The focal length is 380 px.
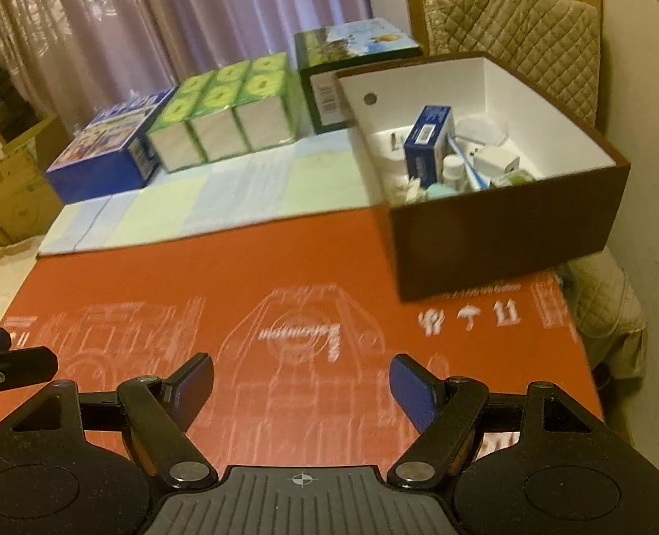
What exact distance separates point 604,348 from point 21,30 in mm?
2540

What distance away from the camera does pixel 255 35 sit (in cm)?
138.4

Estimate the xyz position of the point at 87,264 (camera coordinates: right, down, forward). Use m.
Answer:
(-0.379, -0.006, 0.522)

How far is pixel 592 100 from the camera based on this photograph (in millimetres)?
681

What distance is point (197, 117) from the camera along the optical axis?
1.885ft

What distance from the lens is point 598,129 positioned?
0.795 metres

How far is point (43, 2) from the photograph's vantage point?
1086mm

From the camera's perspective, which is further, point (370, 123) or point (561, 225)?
point (370, 123)

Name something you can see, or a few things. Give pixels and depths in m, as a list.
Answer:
- white adapter (496,160): 0.454 m
- small blue packet (427,139): 0.439 m
- white bottle (452,167): 0.427 m

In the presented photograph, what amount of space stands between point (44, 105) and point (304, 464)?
2184 millimetres

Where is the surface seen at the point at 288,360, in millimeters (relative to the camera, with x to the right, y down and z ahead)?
(-38, 87, 348)

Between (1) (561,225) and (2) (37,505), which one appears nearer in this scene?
(2) (37,505)

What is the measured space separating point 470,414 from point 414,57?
59.9 cm

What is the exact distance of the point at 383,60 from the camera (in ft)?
1.774

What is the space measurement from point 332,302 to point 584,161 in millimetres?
322

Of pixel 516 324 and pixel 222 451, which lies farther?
pixel 516 324

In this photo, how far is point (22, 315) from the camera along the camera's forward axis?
46.7cm

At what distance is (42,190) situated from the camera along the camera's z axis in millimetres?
1085
